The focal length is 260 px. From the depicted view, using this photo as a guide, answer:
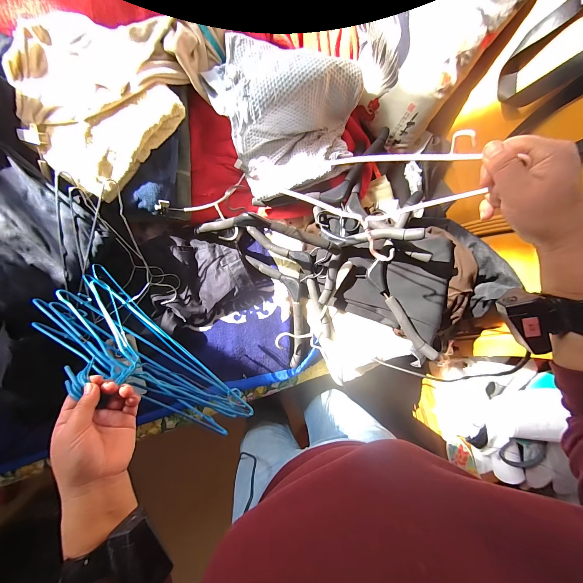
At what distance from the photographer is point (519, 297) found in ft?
0.873

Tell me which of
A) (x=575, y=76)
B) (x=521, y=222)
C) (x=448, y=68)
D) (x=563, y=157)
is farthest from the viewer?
(x=448, y=68)

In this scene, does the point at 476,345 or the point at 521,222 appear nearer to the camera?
the point at 521,222

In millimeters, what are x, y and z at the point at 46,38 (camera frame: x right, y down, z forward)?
(-457, -473, 494)

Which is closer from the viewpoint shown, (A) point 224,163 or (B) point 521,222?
(B) point 521,222

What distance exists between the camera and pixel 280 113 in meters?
0.591

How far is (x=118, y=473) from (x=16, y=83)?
2.392 feet

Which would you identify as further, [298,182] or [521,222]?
[298,182]

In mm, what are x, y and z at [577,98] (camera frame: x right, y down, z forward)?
(493, -333, 456)

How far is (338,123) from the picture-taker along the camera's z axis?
676 mm

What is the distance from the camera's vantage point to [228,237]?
2.377 ft

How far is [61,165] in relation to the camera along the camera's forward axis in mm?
562

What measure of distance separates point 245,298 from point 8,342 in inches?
20.26

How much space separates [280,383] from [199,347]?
0.256m

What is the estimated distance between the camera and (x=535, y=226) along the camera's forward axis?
0.773ft

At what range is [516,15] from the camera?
478 millimetres

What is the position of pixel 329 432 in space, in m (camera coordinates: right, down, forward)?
(0.086, 0.322, 0.605)

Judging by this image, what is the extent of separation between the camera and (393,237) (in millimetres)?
554

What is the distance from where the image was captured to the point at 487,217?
284 millimetres

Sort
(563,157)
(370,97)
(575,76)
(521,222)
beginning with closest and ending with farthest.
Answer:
(563,157)
(521,222)
(575,76)
(370,97)

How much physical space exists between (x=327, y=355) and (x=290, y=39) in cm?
80.6

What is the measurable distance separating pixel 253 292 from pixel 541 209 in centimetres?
62.1

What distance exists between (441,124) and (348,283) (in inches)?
17.24
